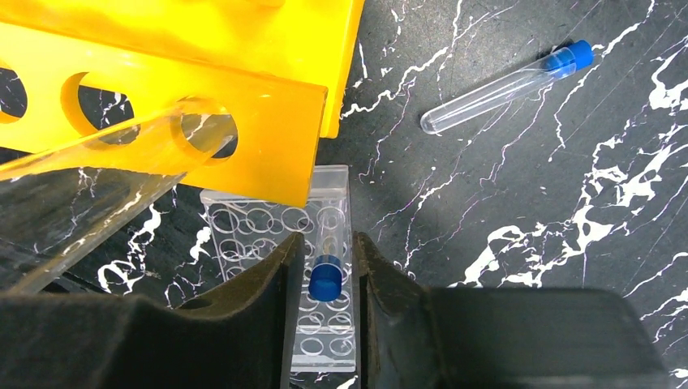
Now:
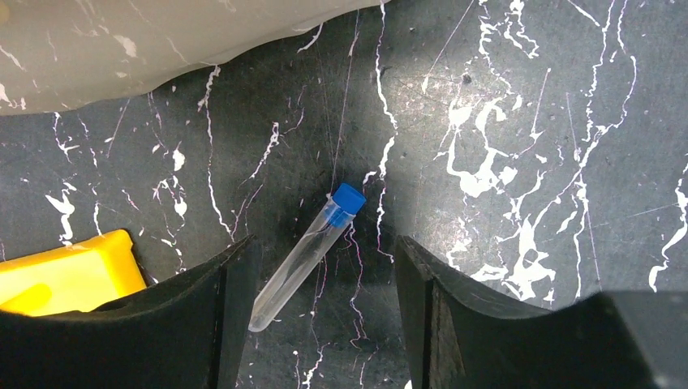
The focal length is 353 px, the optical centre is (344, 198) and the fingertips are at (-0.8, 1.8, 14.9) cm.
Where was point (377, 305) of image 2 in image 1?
[520, 159]
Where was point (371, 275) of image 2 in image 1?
[534, 132]
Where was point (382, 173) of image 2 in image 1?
[607, 50]
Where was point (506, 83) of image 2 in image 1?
out of view
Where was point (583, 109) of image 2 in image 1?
out of view
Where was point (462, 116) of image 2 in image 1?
out of view
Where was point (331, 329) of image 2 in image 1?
[473, 162]
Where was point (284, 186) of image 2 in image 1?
[526, 20]
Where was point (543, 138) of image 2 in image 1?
out of view
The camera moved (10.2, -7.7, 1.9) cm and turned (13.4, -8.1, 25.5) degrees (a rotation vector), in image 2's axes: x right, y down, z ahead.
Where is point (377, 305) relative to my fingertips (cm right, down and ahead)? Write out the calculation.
In image 1: (520, 159)
Lens distortion: small
Corrected for the turn = (520, 159) rotated by (-13.4, 8.1, -25.5) degrees = (562, 152)
Disparity in x = 562 - 377 = 185 px
Pixels from centre = 562 - 344 = 218 px
Depth = (focal length × move right - pixels from centre × move ahead) / disparity = (353 × 10.2 - 218 × 1.9) / 185 = (3600.6 - 414.2) / 185 = 3186.4 / 185 = 17.2 cm
Right of the camera = (x - centre x) × depth / focal length = (377 - 344) × 17.2 / 353 = 1.6 cm
Down from the camera = (y - centre y) × depth / focal length = (305 - 198) × 17.2 / 353 = 5.2 cm
Offset = (right, down, depth) - fingertips = (1.6, 5.2, 17.2) - (-0.8, 1.8, 14.9) = (2.4, 3.4, 2.3) cm
If I closed now, would that point be between the fingertips? no
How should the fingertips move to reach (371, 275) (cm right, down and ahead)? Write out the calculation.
In image 1: (534, 132)
Lens distortion: small
Corrected for the turn = (534, 132) rotated by (-13.4, 8.1, -25.5) degrees = (560, 122)
Disparity in x = 560 - 371 = 189 px
Pixels from centre = 560 - 344 = 216 px
Depth = (focal length × move right - pixels from centre × move ahead) / disparity = (353 × 10.2 - 216 × 1.9) / 189 = (3600.6 - 410.4) / 189 = 3190.2 / 189 = 16.9 cm
Right of the camera = (x - centre x) × depth / focal length = (371 - 344) × 16.9 / 353 = 1.3 cm
Down from the camera = (y - centre y) × depth / focal length = (275 - 198) × 16.9 / 353 = 3.7 cm
Offset = (right, down, depth) - fingertips = (1.3, 3.7, 16.9) - (-0.8, 1.8, 14.9) = (2.1, 1.9, 2.0) cm
If I closed now, would that point be between the fingertips? no
